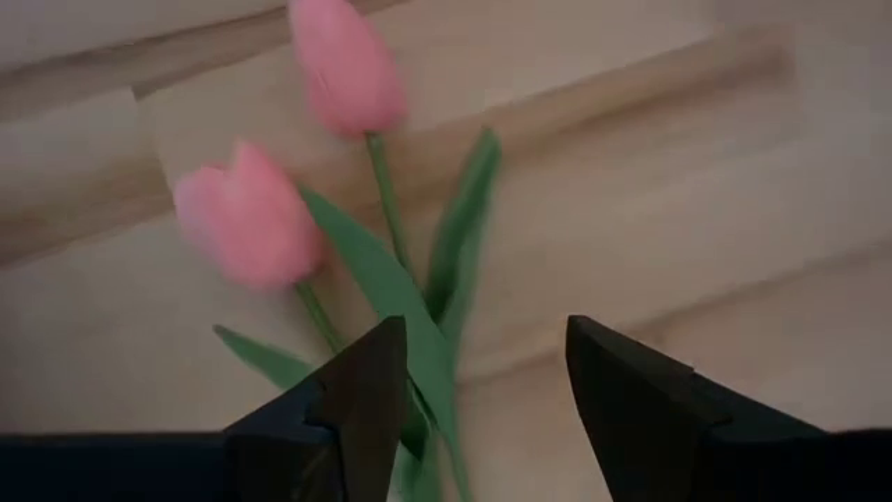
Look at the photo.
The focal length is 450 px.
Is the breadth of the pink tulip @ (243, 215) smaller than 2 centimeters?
No
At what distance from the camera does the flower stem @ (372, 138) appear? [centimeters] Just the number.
16.0
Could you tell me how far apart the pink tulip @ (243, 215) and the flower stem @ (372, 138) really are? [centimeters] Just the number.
5.1
